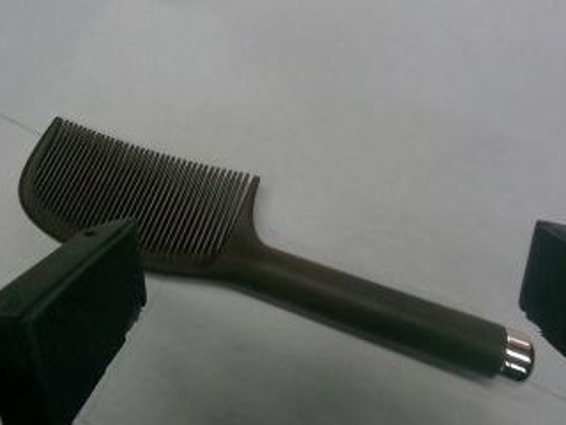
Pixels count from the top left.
The straight-line distance between the point at (x=510, y=277) and the comb located at (x=211, y=239) is 119 millimeters.
As the crow flies, the silver cap located at (x=517, y=353) to the point at (x=390, y=200) is 73 millimeters.
The distance between the lens and the silver cap located at (x=517, y=353) is 136 millimeters.
